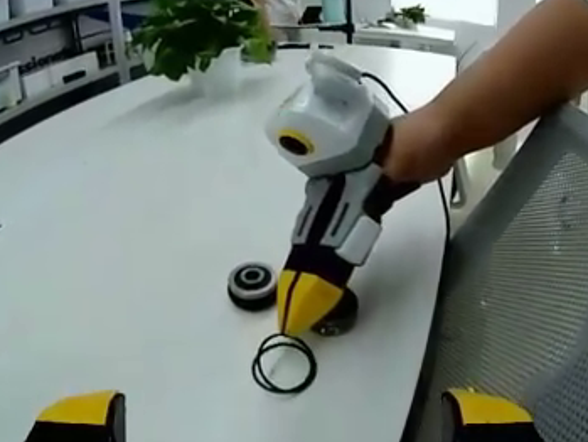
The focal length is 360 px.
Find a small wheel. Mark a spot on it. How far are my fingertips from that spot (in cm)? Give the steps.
Where the fingertips would meet: at (308, 400), depth ≈ 11.6 cm
Small wheel: at (250, 287), depth ≈ 28.8 cm
Ahead = object depth - fingertip depth = 28.8 - 11.6 = 17.2 cm
Right of the fingertips ≈ -4.3 cm
Down from the fingertips ≈ -1.4 cm
Straight-line distance = sqrt(ahead^2 + right^2 + down^2) = sqrt(17.2^2 + (-4.3)^2 + (-1.4)^2) = 17.8 cm
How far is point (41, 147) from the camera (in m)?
0.70
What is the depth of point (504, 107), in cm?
24.5
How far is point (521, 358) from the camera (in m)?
0.20
